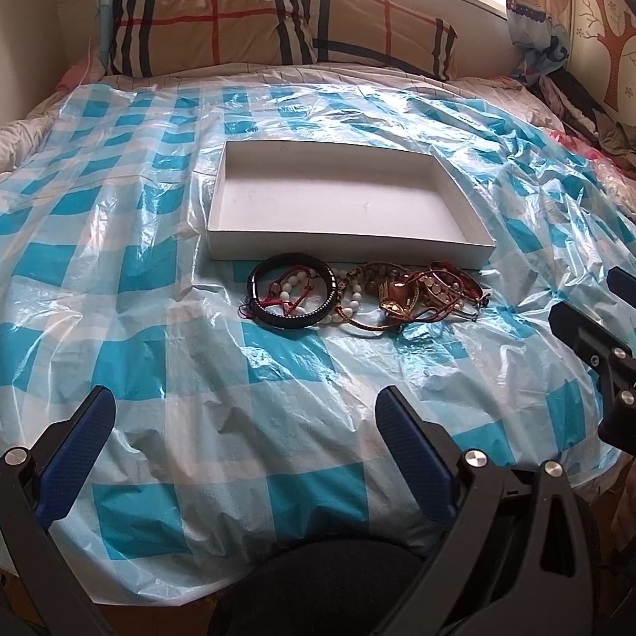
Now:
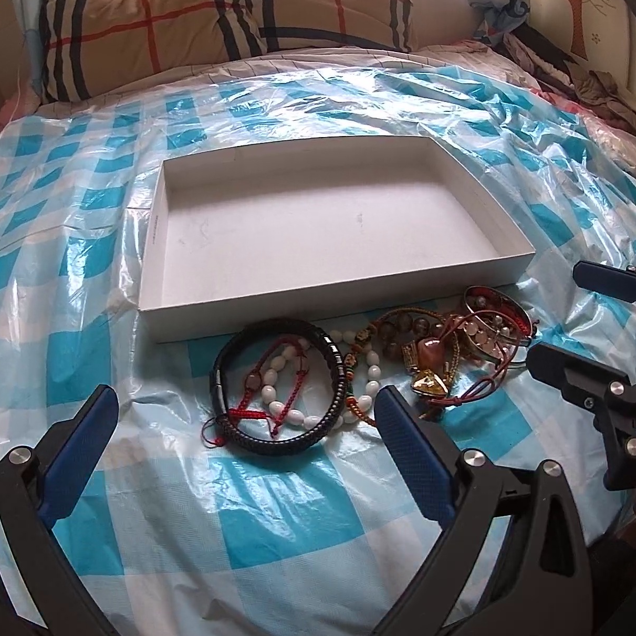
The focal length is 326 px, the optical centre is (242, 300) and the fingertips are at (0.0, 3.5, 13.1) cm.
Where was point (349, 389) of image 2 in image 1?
[338, 301]
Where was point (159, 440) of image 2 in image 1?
[210, 308]
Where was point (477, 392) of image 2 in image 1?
[424, 316]
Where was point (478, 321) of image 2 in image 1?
[434, 277]
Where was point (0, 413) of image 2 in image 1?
[76, 295]
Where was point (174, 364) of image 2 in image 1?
[222, 273]
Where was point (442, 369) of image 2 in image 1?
[405, 303]
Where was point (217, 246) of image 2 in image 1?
[260, 207]
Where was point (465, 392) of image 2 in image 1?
[419, 319]
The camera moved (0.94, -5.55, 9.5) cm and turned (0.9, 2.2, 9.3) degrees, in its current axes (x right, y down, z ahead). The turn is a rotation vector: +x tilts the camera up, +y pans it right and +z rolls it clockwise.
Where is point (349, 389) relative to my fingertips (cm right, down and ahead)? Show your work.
Same point in image 1: (338, 301)
Lens distortion: too large to triangulate
Depth ≈ 16.5 cm
Right of the camera ≈ 5.8 cm
Down from the camera ≈ 4.8 cm
Offset = (right, down, depth) - fingertips = (5.8, 4.8, 16.5) - (0.0, 3.5, 13.1) = (5.8, 1.3, 3.4) cm
Would closing now pinch that exact spot? no
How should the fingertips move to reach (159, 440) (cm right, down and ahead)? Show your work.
Same point in image 1: (210, 308)
Lens distortion: too large to triangulate
Depth ≈ 14.8 cm
Right of the camera ≈ -4.1 cm
Down from the camera ≈ 7.0 cm
Offset = (right, down, depth) - fingertips = (-4.1, 7.0, 14.8) - (0.0, 3.5, 13.1) = (-4.1, 3.5, 1.7) cm
Would closing now pinch that exact spot? no
